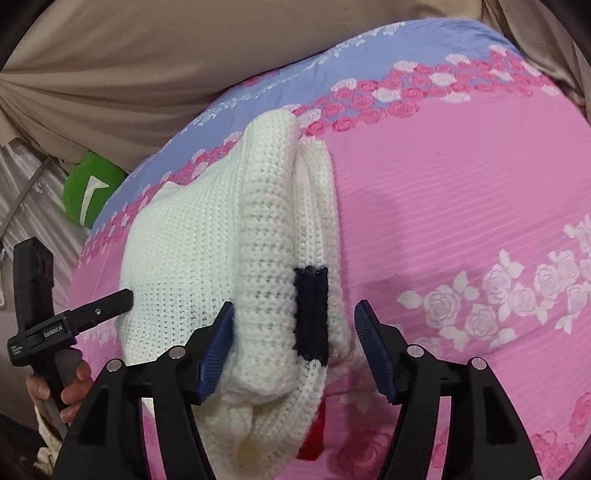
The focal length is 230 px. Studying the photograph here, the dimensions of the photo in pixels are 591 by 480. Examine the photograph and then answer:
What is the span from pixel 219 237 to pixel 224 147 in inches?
10.03

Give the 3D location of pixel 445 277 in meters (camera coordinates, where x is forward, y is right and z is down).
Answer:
(0.113, 0.088, 0.021)

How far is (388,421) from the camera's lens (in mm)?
91

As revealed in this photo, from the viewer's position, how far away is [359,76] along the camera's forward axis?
10.08 inches

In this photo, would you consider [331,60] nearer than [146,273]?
No

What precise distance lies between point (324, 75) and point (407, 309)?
1.141ft

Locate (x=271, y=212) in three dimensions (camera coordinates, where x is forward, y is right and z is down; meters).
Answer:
(0.112, -0.012, -0.014)

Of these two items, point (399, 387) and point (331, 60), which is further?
point (331, 60)

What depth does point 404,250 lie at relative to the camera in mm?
135

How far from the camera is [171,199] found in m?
0.187

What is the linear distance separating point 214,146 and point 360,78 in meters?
0.262

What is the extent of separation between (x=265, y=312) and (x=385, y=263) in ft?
0.270

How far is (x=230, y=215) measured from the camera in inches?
5.36

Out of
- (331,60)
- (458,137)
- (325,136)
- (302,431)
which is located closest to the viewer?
(302,431)

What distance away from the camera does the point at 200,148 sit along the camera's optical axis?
39.2cm

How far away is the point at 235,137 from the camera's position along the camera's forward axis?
336 mm

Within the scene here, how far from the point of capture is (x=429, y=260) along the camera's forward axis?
12.3cm

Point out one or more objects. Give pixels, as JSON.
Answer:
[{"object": "green cushion", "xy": [89, 191]}]
